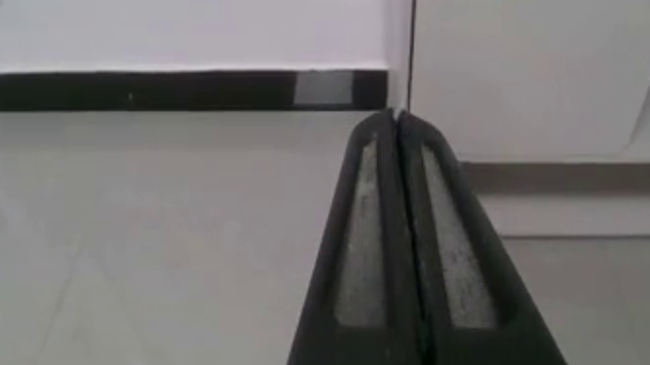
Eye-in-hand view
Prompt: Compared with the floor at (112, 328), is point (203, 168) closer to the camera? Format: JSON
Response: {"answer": false}

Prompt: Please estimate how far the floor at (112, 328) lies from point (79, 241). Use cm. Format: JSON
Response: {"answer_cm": 14.5}

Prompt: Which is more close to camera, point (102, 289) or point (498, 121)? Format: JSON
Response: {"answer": "point (498, 121)"}

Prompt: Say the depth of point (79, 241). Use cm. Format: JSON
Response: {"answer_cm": 83.9}

